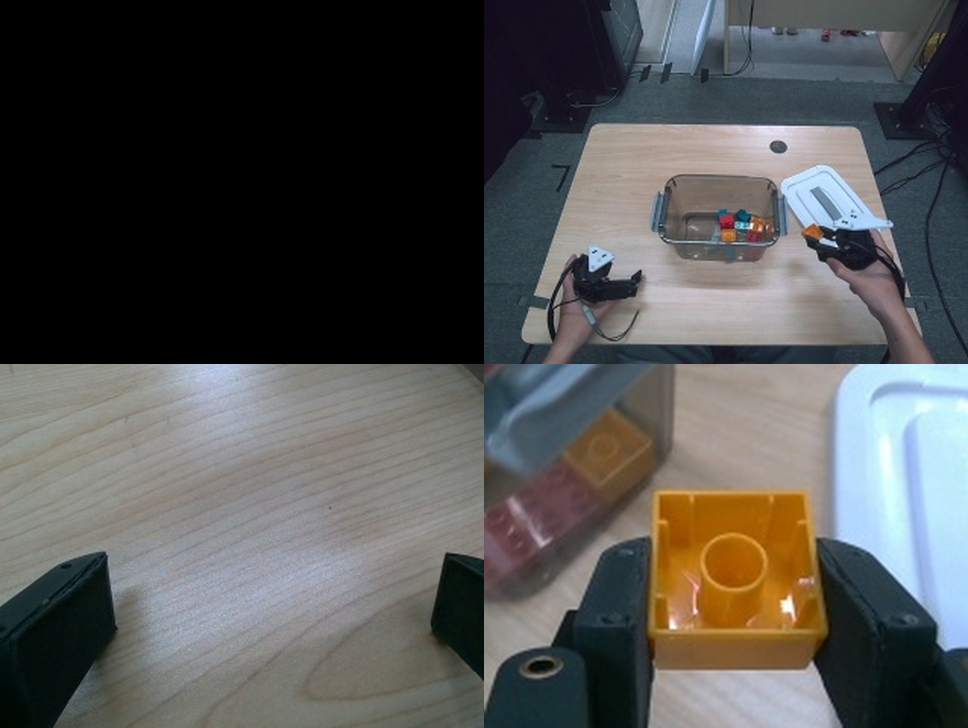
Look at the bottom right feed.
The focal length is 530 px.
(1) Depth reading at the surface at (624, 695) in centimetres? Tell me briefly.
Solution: About 7.3 centimetres from the camera.
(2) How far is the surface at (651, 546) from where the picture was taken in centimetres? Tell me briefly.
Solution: Somewhere near 9.6 centimetres.
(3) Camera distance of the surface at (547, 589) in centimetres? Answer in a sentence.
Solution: The depth is 21.9 centimetres.
